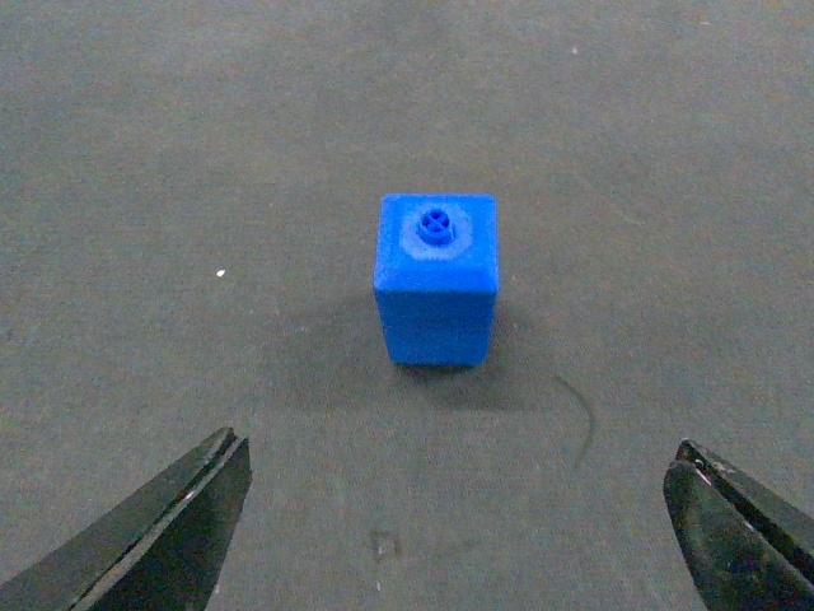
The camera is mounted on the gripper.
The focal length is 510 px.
Q: Tell me the width of the bright blue plastic block in the real world.
A: 4.6 cm
Q: How much does the bright blue plastic block measure along its longest side?
A: 7.7 cm
